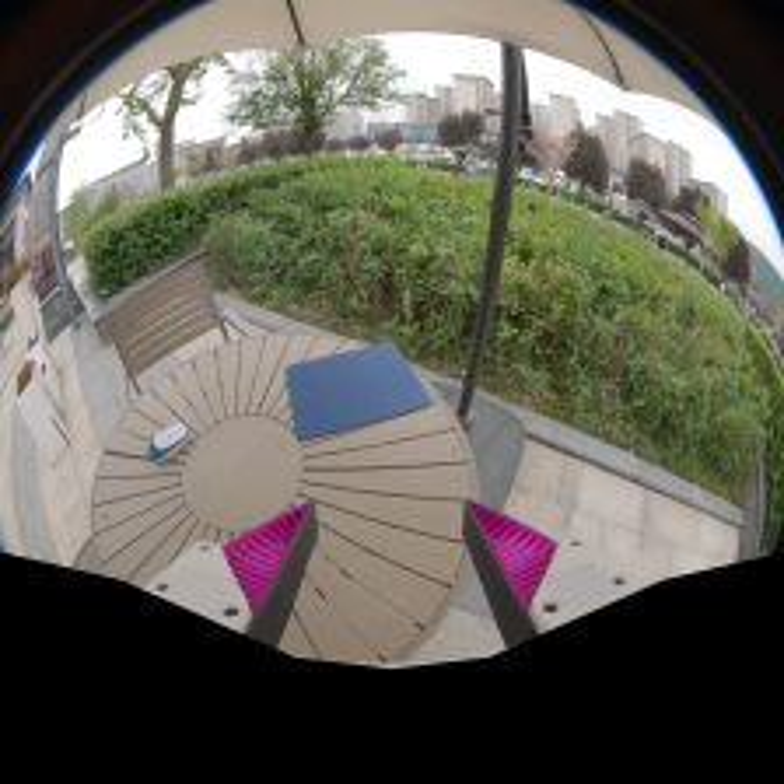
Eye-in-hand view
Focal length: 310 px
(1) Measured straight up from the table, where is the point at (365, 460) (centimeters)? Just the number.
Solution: 0.0
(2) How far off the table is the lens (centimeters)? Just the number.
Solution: 42.5
